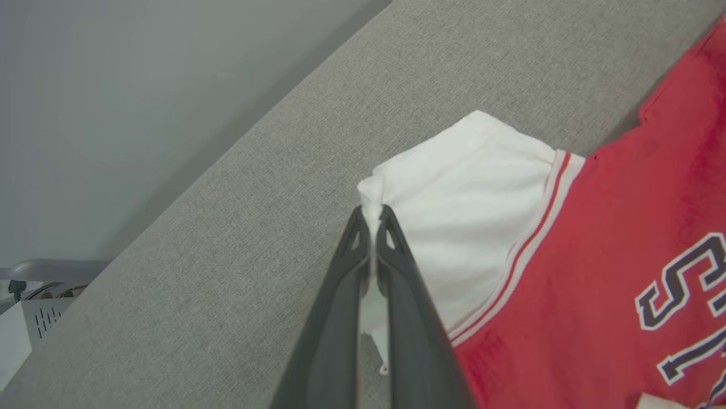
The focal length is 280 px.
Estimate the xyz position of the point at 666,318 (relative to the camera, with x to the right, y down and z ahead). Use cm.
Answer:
(18.0, 7.4, 15.4)

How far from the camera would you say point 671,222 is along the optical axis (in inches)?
6.52

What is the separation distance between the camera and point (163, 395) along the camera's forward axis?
0.185 metres

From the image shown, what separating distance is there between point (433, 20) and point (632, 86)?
166 millimetres

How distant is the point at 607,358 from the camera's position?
0.153m

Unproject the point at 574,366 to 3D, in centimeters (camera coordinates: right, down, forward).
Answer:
(12.2, 10.0, 15.4)

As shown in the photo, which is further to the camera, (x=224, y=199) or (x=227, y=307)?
(x=224, y=199)

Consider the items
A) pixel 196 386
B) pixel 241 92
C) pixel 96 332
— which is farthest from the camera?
pixel 241 92

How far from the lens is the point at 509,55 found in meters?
0.220

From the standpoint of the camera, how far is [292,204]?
0.212 meters

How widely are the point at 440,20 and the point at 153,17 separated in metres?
0.298

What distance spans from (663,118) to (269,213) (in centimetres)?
28.8

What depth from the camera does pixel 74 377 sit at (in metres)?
0.205

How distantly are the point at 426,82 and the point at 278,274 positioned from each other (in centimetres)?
18.9

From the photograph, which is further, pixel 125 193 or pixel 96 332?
pixel 125 193

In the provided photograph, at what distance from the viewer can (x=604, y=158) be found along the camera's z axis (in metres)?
0.176

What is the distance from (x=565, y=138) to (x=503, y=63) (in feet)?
0.251

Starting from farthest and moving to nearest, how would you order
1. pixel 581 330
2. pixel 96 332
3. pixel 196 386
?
pixel 96 332, pixel 196 386, pixel 581 330

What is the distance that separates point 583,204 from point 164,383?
0.308m

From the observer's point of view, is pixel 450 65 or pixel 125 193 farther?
pixel 125 193

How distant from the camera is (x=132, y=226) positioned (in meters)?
0.474

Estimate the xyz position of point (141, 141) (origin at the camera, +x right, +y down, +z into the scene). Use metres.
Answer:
(-0.307, -0.074, 0.372)

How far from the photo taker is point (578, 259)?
0.167 meters
